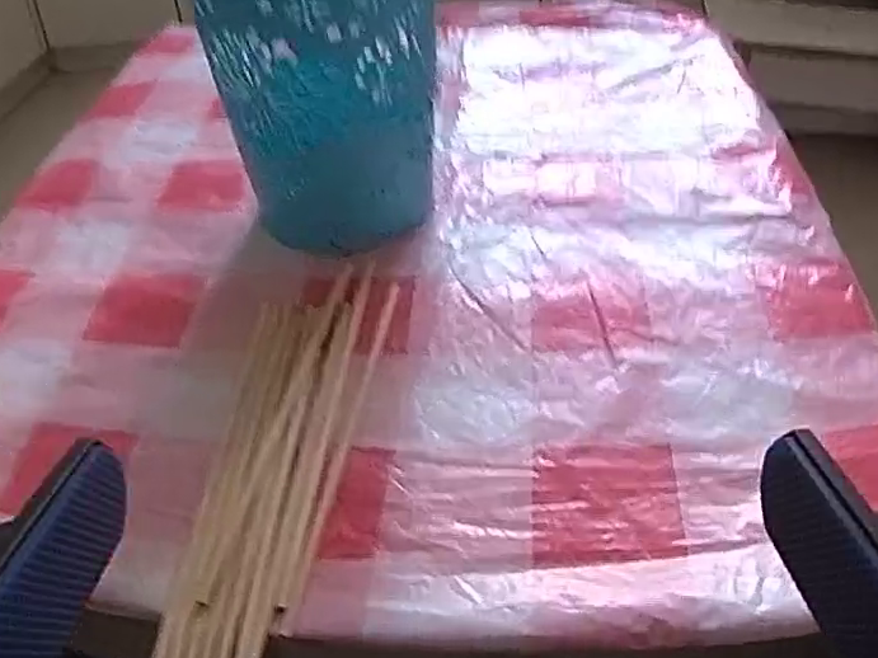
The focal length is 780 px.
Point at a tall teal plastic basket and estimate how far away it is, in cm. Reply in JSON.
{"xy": [314, 10], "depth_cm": 32.2}
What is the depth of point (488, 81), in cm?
55.3
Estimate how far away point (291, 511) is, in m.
0.284
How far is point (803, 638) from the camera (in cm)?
21.8
